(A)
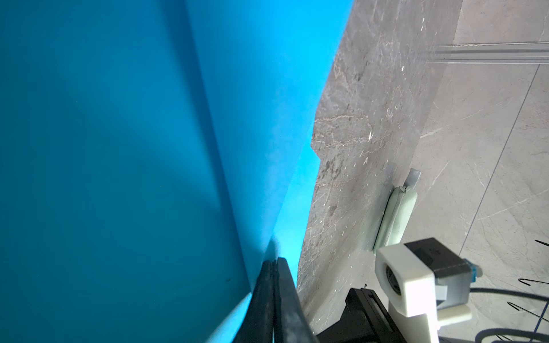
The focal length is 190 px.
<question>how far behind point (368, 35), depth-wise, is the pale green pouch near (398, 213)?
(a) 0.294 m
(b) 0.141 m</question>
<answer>a</answer>
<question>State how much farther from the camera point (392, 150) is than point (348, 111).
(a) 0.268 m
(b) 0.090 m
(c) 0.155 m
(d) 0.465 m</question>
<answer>c</answer>
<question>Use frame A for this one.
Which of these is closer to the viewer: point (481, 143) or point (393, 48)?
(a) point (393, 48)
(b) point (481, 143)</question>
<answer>a</answer>
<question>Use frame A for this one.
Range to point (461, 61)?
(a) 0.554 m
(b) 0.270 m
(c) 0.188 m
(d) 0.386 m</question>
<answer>a</answer>
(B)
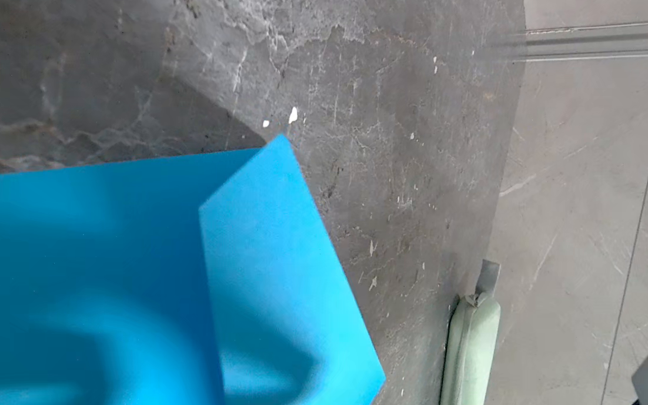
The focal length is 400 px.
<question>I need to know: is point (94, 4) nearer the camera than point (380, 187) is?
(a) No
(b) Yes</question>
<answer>b</answer>
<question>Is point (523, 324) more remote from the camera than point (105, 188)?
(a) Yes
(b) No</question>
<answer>a</answer>
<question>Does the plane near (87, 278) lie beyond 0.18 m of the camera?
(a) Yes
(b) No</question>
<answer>b</answer>
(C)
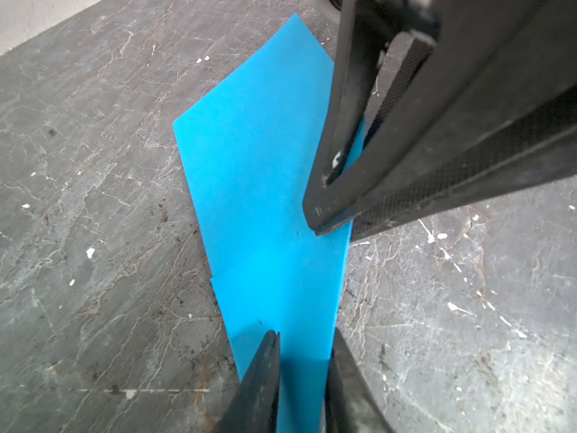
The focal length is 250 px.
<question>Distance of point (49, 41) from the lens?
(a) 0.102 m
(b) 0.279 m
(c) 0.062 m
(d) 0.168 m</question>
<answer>b</answer>
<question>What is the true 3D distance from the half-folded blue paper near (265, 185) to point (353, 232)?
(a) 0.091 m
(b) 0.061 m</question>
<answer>b</answer>
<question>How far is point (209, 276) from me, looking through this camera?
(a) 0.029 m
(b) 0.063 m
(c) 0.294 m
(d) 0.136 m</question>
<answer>d</answer>
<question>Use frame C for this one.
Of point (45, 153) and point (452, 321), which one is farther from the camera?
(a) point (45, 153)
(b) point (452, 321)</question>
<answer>a</answer>
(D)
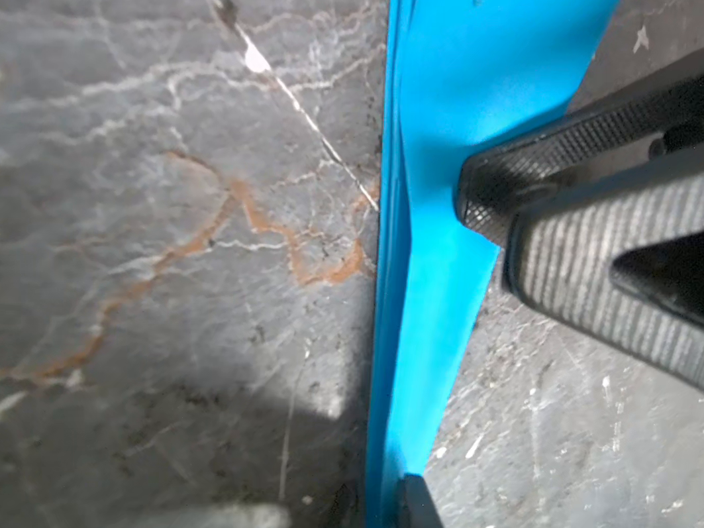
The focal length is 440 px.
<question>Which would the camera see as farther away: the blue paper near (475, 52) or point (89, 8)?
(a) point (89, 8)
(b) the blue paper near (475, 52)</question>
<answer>b</answer>
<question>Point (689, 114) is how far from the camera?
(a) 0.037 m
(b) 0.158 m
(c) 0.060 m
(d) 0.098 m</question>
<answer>d</answer>
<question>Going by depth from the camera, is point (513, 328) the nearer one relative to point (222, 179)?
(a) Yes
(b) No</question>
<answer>b</answer>
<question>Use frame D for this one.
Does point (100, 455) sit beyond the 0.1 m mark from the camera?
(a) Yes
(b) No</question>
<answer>b</answer>
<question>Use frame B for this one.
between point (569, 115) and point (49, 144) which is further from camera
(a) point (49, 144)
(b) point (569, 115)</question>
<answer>b</answer>
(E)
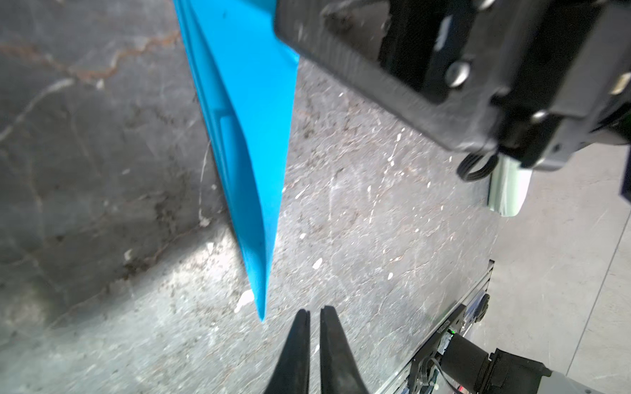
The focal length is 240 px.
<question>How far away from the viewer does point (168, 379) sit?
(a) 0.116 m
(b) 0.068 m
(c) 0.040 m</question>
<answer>a</answer>
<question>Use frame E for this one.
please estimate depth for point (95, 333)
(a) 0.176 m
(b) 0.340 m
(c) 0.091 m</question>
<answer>c</answer>
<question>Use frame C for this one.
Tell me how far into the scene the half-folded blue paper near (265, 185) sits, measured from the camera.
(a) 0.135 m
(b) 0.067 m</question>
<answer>a</answer>
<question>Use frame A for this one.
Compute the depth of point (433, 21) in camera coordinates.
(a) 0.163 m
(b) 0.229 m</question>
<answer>b</answer>
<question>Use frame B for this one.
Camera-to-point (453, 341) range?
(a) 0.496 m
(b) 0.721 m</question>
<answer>a</answer>
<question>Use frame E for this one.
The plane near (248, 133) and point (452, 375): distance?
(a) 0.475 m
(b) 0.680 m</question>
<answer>a</answer>
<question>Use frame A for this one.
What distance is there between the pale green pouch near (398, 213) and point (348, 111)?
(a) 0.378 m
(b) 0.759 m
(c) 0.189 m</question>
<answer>a</answer>
